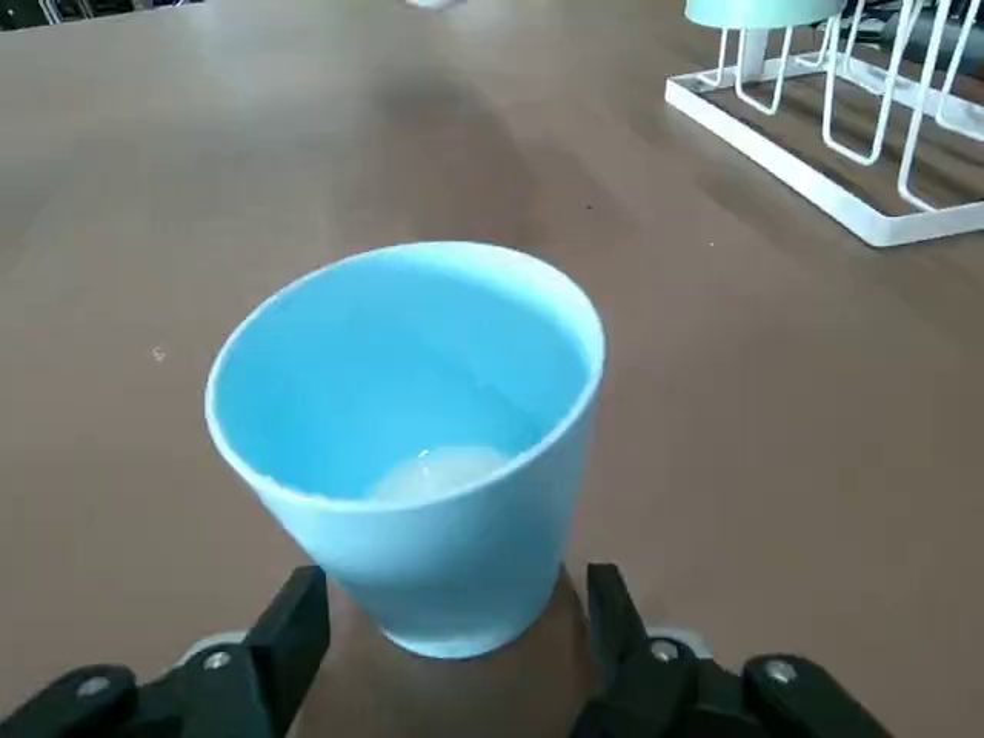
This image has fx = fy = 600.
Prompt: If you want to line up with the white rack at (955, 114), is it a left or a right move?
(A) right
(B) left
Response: (A) right

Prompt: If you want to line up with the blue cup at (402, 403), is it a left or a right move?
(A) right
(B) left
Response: (B) left

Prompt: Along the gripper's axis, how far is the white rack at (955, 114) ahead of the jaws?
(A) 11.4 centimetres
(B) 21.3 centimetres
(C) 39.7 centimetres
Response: (B) 21.3 centimetres

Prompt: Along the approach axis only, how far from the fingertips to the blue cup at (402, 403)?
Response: 1.1 centimetres

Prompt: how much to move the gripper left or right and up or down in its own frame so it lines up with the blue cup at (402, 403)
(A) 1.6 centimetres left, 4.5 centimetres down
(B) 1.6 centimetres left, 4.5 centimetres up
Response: (B) 1.6 centimetres left, 4.5 centimetres up

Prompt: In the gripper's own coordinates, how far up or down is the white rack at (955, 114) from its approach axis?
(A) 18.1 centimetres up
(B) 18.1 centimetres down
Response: (A) 18.1 centimetres up

